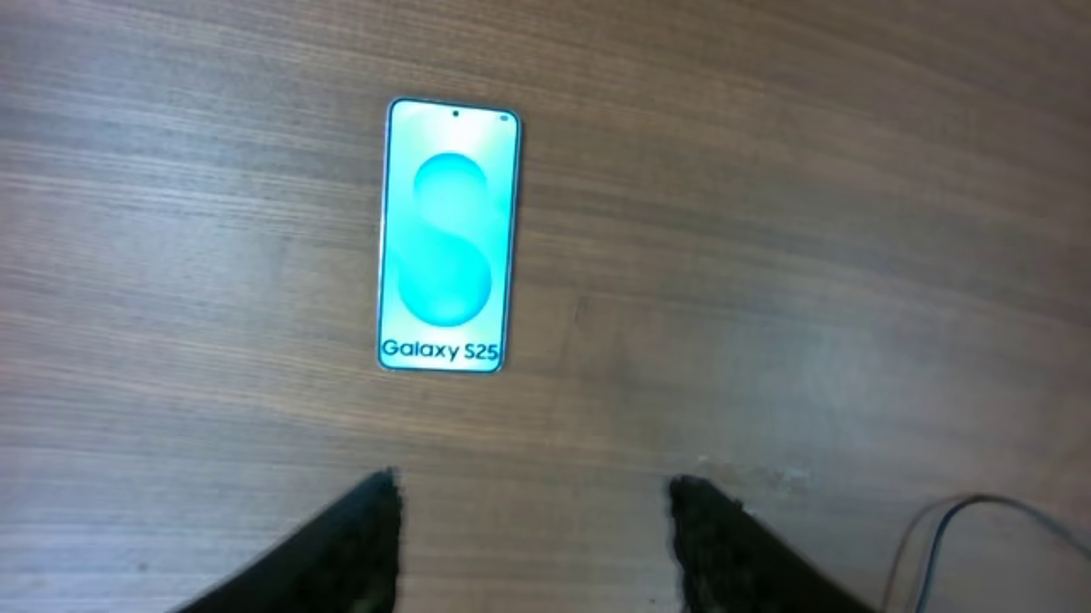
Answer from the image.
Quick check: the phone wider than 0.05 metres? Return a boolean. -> true
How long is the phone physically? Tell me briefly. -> The physical length of the phone comes to roughly 0.143 metres.
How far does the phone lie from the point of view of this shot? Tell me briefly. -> The phone lies at roughly 0.294 metres from the camera.
